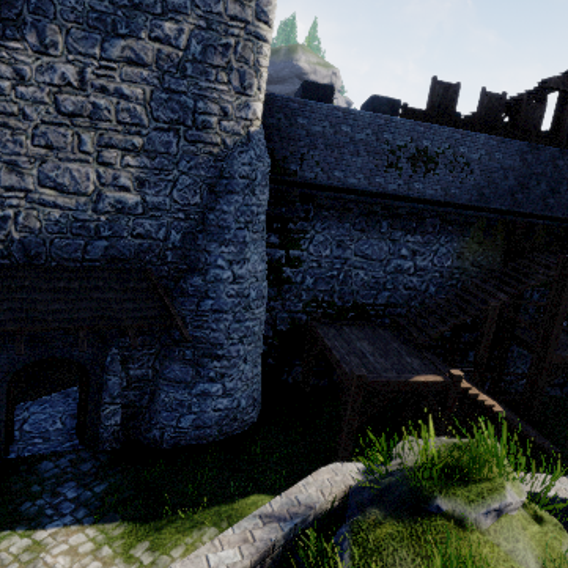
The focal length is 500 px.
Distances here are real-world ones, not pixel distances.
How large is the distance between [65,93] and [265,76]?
16.4 ft

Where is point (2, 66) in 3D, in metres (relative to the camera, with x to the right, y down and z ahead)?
(-6.13, -4.81, 11.19)

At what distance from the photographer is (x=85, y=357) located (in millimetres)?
14196

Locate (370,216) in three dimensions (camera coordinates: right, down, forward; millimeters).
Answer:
(3100, -2447, 17490)

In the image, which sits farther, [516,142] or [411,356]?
[516,142]

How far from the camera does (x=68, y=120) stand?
1201 centimetres

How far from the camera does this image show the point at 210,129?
43.7ft

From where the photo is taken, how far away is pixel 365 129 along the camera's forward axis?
52.7 feet

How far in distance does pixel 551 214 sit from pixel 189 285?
46.0ft

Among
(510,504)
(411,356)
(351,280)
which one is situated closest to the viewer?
(510,504)

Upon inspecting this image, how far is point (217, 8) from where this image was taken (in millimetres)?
12347

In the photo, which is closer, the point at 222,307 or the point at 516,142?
the point at 222,307

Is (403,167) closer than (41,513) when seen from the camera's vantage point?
No

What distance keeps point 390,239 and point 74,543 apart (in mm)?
12701

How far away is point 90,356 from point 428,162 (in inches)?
481

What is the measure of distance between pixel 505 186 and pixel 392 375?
30.0 ft

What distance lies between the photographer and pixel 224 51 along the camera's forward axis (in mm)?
12756

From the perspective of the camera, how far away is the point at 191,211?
13.9 m

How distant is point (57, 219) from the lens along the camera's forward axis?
12687 mm

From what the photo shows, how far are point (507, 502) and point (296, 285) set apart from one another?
41.0 ft

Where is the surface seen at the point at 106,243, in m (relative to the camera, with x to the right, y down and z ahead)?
(-4.51, -1.12, 13.32)

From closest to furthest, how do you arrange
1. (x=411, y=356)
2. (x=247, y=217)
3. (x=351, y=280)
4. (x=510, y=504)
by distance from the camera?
(x=510, y=504) → (x=247, y=217) → (x=411, y=356) → (x=351, y=280)

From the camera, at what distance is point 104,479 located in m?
13.8
